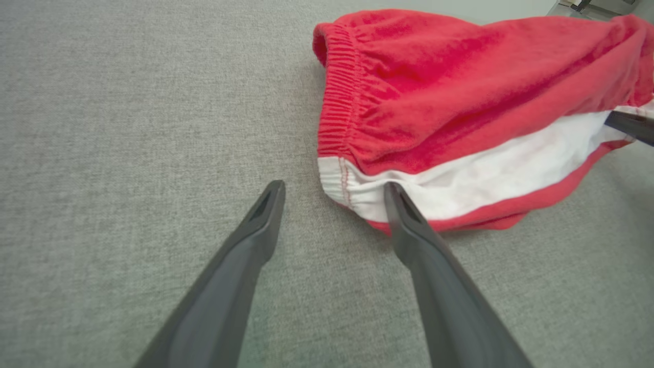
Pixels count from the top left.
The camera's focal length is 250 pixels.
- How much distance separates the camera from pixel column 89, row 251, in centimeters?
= 8.9
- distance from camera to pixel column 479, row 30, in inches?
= 6.1
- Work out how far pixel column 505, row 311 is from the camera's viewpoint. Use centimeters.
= 11.4
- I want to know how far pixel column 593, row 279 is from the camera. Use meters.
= 0.135
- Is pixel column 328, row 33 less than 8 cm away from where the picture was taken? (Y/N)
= N
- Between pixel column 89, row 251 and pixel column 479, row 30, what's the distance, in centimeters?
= 23.1
